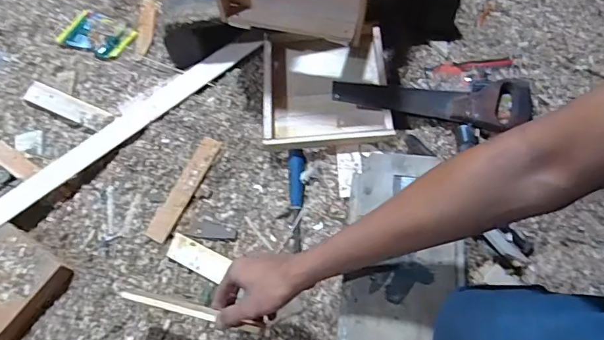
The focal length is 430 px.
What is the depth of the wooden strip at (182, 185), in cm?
67.0
